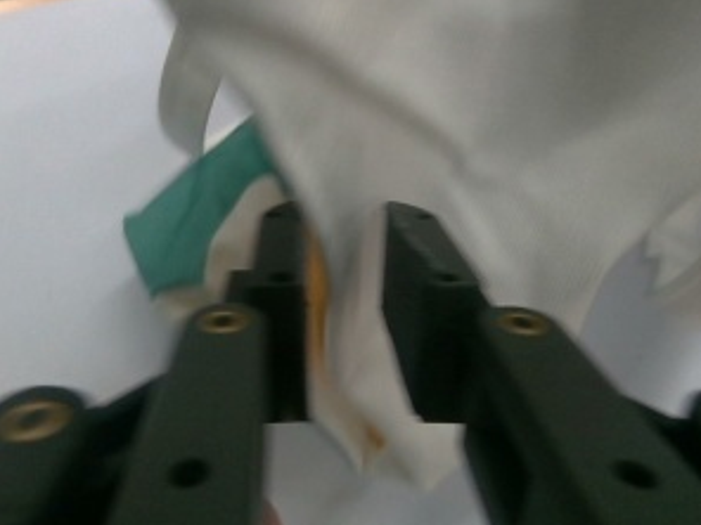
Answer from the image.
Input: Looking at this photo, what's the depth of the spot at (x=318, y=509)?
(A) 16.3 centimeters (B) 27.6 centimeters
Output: (A) 16.3 centimeters
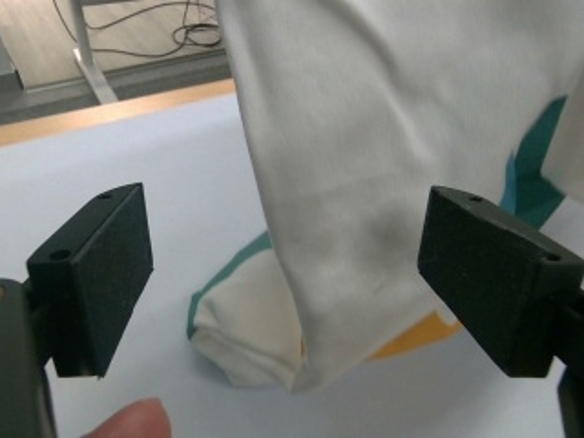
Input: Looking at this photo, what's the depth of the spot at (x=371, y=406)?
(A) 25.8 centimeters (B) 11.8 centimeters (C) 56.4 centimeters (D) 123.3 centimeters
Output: (A) 25.8 centimeters
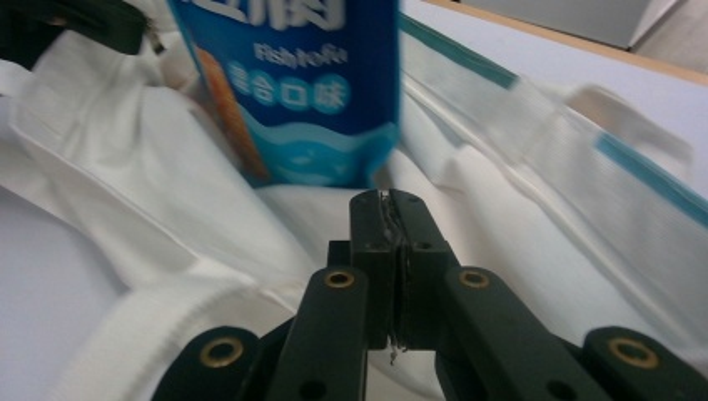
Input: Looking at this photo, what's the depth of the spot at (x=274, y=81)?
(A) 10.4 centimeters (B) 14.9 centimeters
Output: (B) 14.9 centimeters
